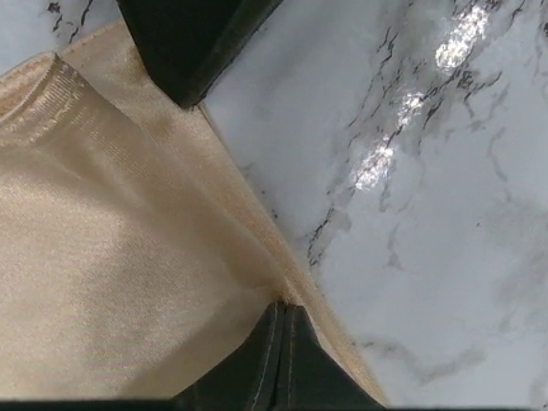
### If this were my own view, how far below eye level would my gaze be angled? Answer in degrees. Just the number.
79

